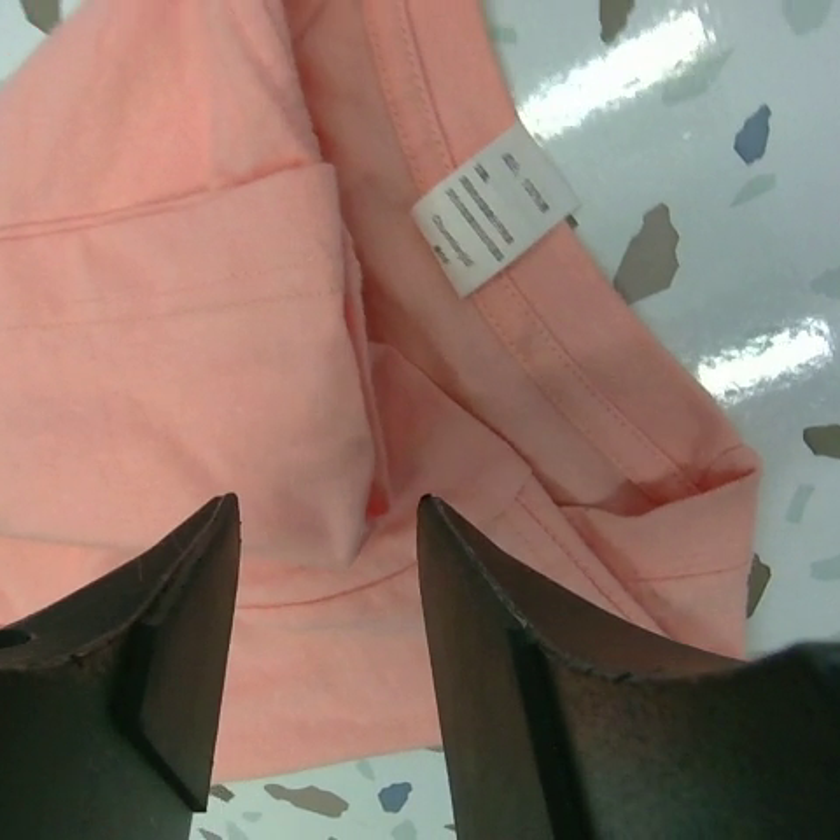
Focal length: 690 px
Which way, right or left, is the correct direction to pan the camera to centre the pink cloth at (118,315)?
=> Left.
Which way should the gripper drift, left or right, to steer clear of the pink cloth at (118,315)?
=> Right.
